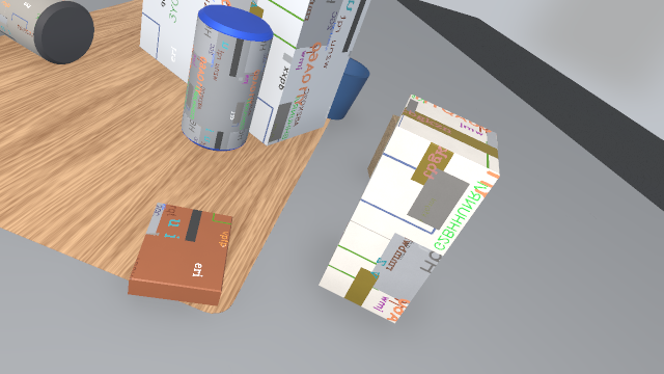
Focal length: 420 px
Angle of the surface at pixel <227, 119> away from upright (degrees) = 0
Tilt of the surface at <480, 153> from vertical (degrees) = 90
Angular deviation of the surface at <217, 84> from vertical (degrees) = 0
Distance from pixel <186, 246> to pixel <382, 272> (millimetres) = 139
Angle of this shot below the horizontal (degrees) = 34
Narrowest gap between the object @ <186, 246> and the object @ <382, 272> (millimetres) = 73
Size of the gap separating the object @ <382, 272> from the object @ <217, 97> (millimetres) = 141
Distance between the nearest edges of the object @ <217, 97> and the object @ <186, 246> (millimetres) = 102
